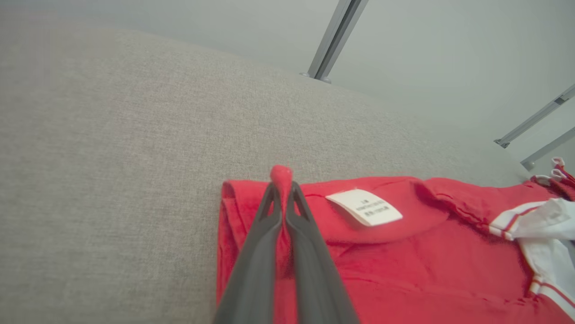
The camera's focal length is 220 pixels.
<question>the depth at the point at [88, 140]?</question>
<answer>Estimated at 14.0 cm.</answer>
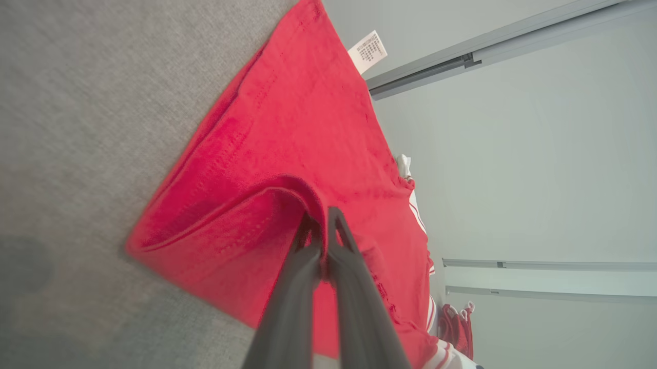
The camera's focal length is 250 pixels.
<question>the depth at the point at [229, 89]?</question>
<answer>Estimated at 13.8 cm.</answer>
